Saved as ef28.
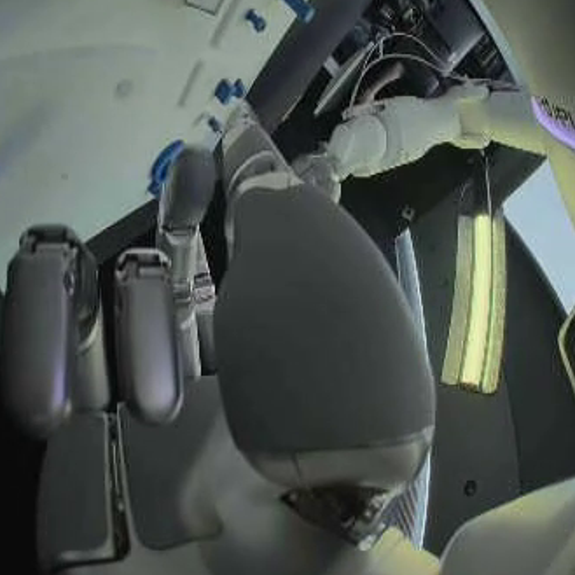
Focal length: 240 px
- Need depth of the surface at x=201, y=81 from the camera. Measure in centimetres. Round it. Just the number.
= 20
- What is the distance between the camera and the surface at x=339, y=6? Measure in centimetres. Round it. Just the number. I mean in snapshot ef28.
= 33
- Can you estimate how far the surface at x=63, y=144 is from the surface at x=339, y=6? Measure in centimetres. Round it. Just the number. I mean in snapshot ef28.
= 52
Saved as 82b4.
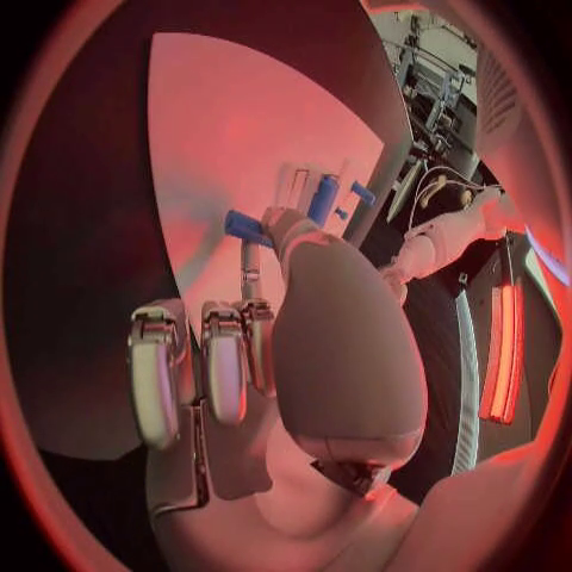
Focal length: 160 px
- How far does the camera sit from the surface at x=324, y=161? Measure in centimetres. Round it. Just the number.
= 17
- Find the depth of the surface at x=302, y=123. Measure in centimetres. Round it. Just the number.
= 11
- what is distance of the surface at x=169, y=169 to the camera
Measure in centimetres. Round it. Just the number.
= 7
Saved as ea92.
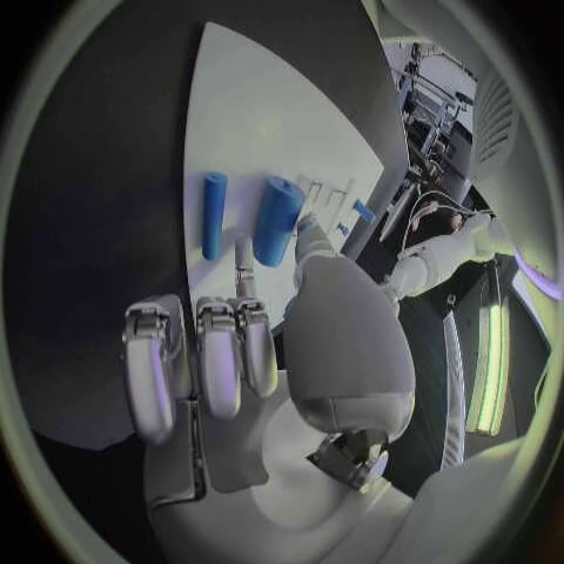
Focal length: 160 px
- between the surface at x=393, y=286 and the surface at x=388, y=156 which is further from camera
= surface at x=393, y=286
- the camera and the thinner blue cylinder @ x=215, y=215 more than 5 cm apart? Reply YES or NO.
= YES
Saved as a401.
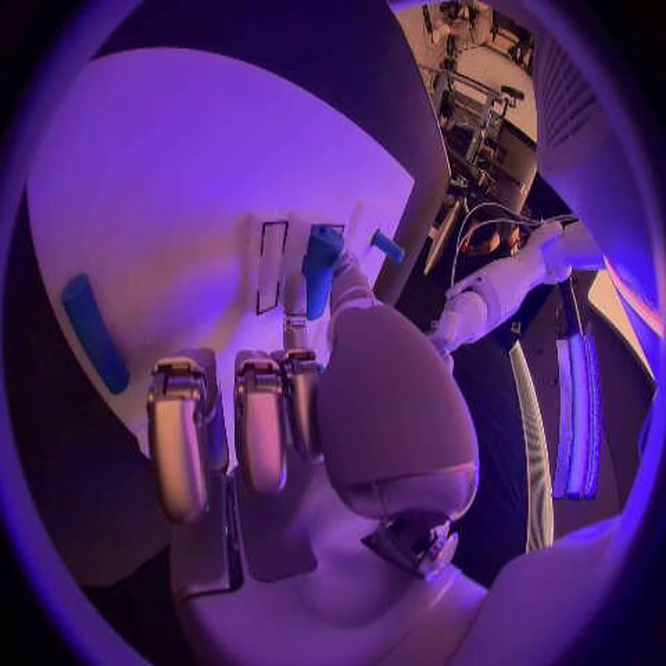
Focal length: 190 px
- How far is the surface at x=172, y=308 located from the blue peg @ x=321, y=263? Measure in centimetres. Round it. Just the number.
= 10
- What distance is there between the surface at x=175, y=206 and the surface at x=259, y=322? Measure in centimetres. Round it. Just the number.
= 10
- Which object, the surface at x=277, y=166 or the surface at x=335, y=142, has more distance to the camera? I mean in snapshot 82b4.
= surface at x=335, y=142
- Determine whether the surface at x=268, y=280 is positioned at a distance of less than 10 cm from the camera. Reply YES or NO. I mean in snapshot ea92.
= NO
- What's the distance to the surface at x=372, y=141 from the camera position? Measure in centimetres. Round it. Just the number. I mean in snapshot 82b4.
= 21
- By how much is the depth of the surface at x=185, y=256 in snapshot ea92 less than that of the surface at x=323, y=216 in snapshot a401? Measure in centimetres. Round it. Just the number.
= 3
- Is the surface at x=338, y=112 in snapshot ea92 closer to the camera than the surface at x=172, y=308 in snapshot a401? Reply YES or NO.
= NO
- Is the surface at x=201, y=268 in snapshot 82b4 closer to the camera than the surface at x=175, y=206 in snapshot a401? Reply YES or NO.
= NO
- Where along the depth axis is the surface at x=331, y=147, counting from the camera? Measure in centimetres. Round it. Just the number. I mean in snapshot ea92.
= 14
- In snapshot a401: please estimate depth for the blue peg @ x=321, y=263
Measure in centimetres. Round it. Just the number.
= 13
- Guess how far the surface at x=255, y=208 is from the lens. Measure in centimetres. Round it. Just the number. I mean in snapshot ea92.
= 13
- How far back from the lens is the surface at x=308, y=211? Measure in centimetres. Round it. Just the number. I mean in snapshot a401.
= 13
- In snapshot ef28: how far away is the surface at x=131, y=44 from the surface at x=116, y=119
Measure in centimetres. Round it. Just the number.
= 6
